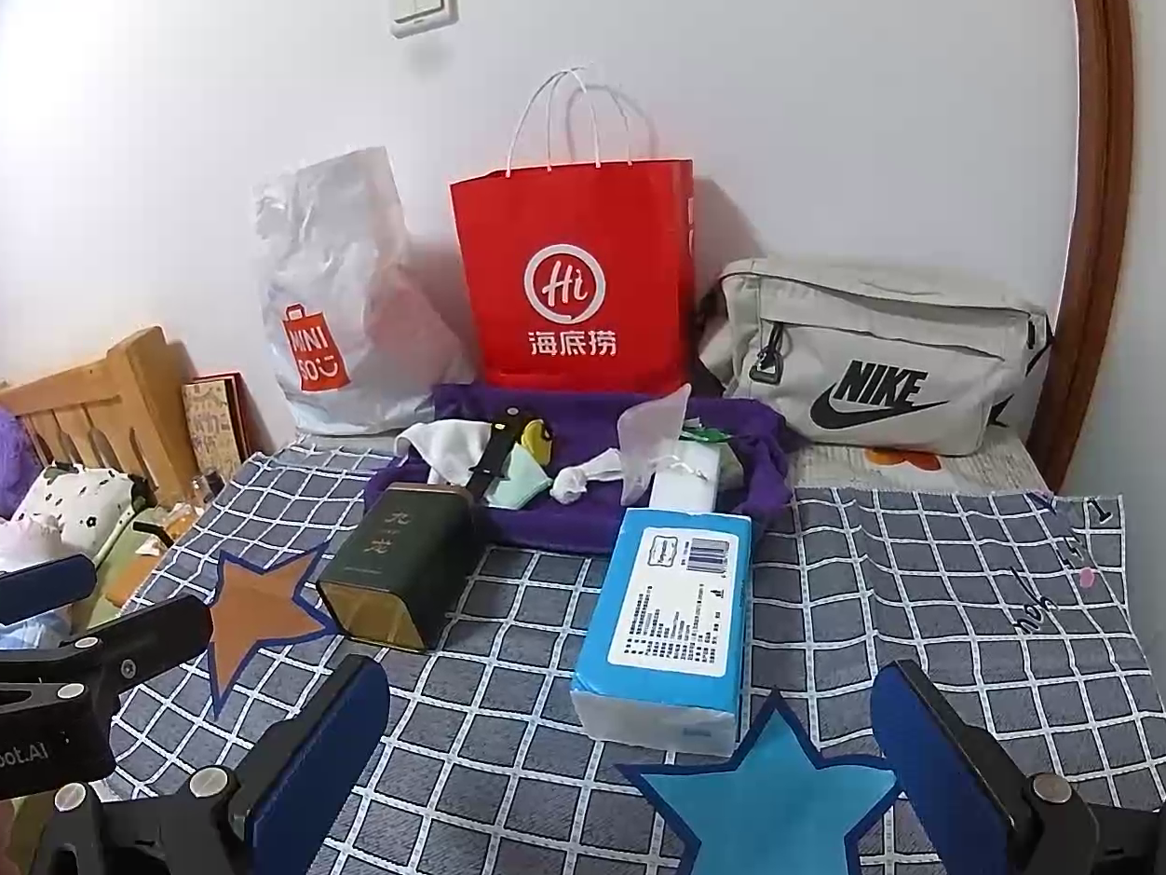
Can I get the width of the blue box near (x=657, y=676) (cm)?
It's about 9.0 centimetres across.
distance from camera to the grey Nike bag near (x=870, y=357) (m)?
The grey Nike bag near (x=870, y=357) sits about 0.508 metres away.
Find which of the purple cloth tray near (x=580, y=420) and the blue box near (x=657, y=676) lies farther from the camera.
The purple cloth tray.
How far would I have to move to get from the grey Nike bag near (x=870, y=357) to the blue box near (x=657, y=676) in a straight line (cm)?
Approximately 38.2 centimetres.
